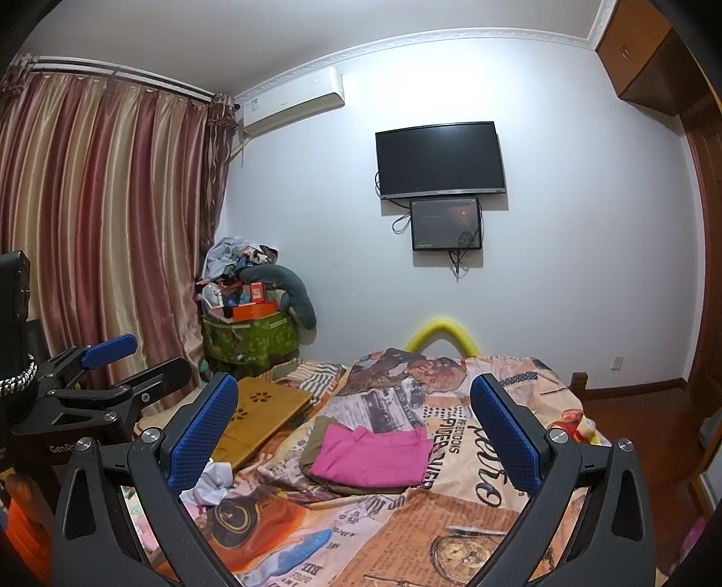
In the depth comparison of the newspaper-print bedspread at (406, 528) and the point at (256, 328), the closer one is the newspaper-print bedspread at (406, 528).
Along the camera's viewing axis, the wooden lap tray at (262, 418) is 791 mm out.
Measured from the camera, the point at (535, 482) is 63 mm away.
